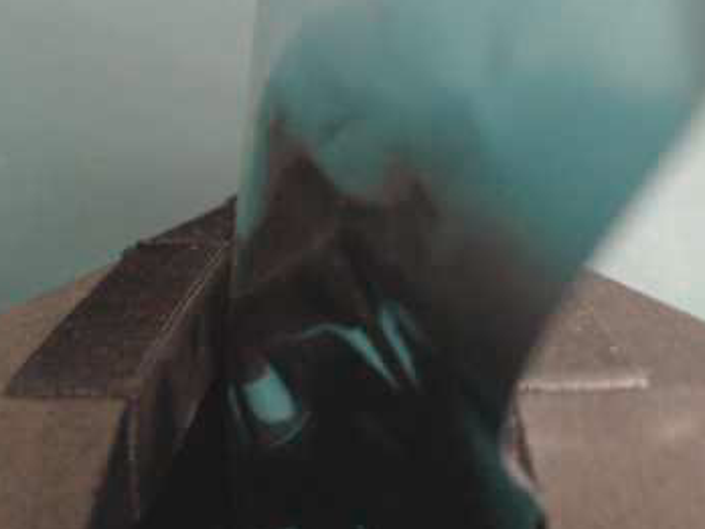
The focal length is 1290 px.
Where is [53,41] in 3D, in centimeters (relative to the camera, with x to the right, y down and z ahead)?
(-4.5, -3.3, 19.3)

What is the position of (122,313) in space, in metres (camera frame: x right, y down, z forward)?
(-0.020, 0.004, 0.115)

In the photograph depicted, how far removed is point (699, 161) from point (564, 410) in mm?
112

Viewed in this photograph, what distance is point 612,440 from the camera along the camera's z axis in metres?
0.094

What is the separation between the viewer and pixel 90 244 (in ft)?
0.593

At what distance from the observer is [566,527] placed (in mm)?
87

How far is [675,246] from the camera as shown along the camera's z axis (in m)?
0.192

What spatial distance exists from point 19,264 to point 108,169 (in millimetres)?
19

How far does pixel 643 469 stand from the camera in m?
0.091

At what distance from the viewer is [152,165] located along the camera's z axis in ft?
0.612

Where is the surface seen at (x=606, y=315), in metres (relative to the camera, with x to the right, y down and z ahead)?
(0.022, 0.004, 0.113)

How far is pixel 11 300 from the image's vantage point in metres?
0.176

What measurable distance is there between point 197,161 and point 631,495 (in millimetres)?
111

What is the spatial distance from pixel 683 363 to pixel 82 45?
4.69 inches

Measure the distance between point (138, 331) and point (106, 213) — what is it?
74 millimetres

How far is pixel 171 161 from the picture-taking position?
0.614 ft

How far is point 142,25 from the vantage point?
0.643 ft
